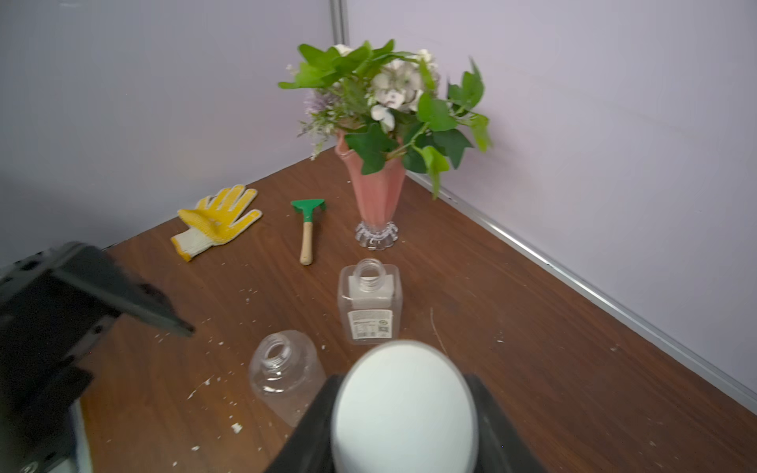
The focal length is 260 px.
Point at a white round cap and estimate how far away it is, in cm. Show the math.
Pixel: (403, 421)
Endpoints: (334, 406), (474, 406)
Size in pixels = 474 − 334 = 140 px
Actual size ≈ 4.0 cm
Depth = focal length × actual size / size in pixels = 260 × 4.0 / 140 = 7.4 cm
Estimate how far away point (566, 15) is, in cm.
36.6
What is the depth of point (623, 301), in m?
0.472
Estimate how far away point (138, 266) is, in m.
0.509
